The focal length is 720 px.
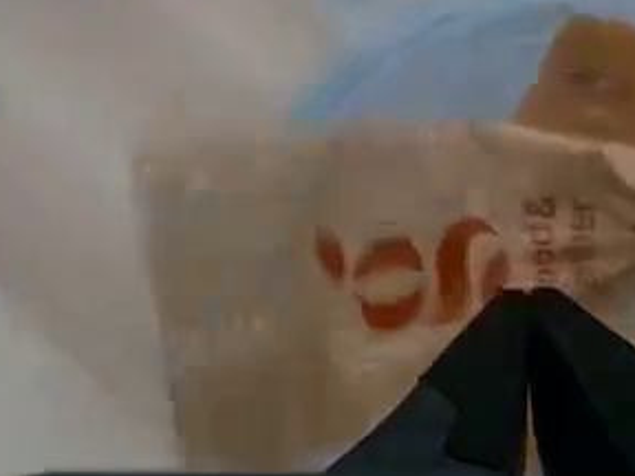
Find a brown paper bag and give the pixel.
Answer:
(490, 252)

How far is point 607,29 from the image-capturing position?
0.184 meters

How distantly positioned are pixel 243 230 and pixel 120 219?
0.031 m

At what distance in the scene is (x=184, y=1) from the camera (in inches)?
7.64

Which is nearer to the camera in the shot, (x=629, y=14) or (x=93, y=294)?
(x=629, y=14)

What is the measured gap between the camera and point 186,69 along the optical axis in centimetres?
19.6

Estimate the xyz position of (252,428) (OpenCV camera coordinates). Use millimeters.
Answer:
(-16, 51, 205)

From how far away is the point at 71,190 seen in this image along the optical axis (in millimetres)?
201

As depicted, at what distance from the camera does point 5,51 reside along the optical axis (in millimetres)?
199

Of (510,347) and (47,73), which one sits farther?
(47,73)

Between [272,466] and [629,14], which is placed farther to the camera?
[272,466]

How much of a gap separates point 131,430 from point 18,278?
49 millimetres

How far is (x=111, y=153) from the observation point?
199 mm

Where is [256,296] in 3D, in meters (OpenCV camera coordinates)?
(-0.015, 0.016, 0.203)

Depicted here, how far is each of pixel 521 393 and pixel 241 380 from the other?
0.463 ft

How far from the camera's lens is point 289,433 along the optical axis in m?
0.204

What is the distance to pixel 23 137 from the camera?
0.201 m

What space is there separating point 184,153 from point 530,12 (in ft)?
0.327
